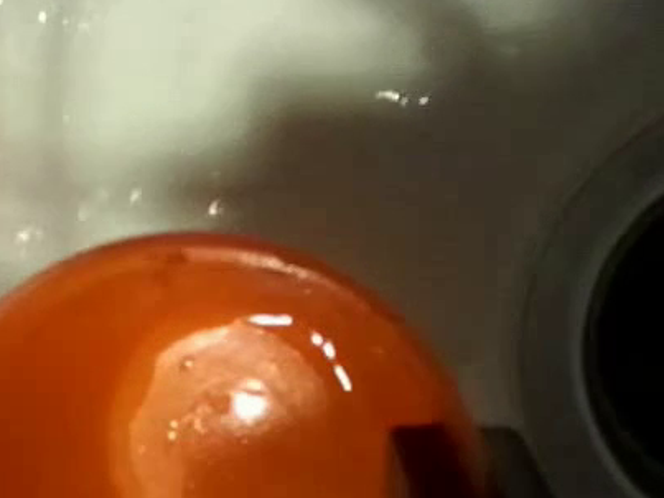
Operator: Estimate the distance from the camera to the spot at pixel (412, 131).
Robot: It's about 0.269m away.
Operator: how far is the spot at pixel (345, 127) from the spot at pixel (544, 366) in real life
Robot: About 0.068m, straight-line.
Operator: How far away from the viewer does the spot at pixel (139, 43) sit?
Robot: The depth is 0.274m.
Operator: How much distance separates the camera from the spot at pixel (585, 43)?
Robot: Its depth is about 0.264m.
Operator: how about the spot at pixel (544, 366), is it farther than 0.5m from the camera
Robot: no
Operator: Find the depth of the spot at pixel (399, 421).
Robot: Roughly 0.192m.
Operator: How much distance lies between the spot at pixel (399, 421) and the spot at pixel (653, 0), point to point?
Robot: Estimated: 0.118m.
